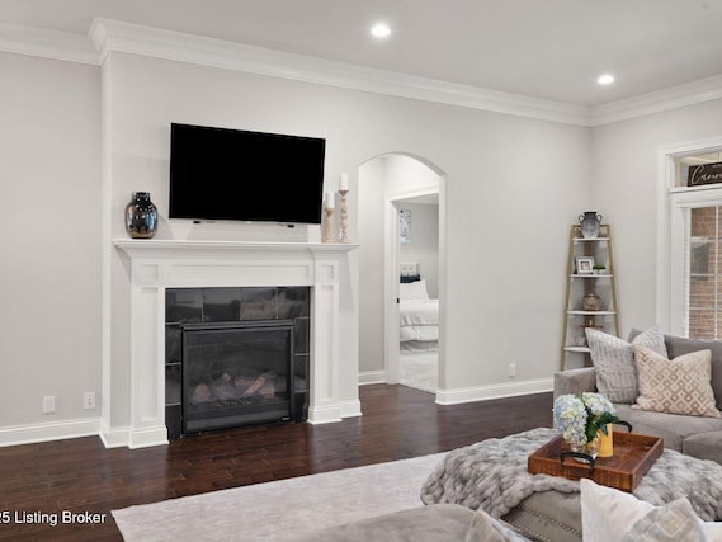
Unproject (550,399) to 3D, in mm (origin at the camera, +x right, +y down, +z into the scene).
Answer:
(1874, 1270, 6383)

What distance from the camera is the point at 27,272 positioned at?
15.6 ft

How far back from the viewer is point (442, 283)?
6233 mm

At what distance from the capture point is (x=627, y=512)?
52.0 inches

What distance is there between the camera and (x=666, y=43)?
194 inches

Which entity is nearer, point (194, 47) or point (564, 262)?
point (194, 47)

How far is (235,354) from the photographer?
518 centimetres

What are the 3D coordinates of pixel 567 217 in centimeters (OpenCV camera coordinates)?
(221, -57, 689)

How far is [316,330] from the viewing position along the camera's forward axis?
5392 mm

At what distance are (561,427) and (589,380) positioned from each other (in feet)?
5.04

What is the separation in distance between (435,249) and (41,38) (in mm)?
7961

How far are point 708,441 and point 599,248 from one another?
375 cm

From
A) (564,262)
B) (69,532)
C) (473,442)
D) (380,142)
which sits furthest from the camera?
(564,262)

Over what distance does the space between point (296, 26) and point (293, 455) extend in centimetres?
300

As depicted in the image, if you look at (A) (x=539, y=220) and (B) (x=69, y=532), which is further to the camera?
(A) (x=539, y=220)

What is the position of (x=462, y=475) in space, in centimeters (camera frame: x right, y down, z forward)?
(46, 92, 289)

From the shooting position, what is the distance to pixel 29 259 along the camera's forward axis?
15.6ft

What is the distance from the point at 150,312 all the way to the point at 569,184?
177 inches

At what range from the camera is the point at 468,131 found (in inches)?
246

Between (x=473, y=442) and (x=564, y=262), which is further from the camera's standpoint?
(x=564, y=262)

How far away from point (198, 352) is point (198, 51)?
2.29 meters

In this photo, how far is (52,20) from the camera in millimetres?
4477

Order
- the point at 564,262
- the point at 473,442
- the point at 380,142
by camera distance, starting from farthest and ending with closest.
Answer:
the point at 564,262 > the point at 380,142 > the point at 473,442
